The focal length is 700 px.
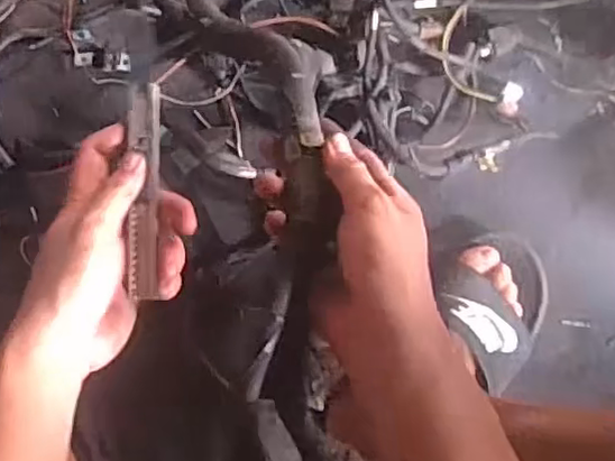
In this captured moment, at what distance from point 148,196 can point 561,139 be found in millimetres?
512

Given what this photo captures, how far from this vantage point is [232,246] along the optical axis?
0.761 metres

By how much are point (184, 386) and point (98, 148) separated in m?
0.375

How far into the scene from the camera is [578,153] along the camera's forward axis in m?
0.804

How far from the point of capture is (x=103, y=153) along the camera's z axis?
1.436 feet

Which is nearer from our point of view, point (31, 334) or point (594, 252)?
point (31, 334)

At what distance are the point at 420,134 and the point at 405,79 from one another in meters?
0.066

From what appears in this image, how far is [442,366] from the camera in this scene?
0.391m

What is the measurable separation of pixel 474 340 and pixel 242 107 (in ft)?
1.074

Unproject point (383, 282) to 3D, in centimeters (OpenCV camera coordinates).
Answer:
(3.7, 2.7, 39.9)

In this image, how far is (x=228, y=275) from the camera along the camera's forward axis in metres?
0.752

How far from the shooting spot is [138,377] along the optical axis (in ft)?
2.410

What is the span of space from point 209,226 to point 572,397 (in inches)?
15.69

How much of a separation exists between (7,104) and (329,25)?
37.3 centimetres

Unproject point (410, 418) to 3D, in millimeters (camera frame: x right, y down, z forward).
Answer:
(48, 97, 390)

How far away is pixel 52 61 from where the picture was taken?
2.469 feet

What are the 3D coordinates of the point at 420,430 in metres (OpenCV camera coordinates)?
(0.053, 0.102, 0.387)

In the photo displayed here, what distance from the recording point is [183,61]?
0.758 meters

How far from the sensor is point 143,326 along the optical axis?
0.742 metres
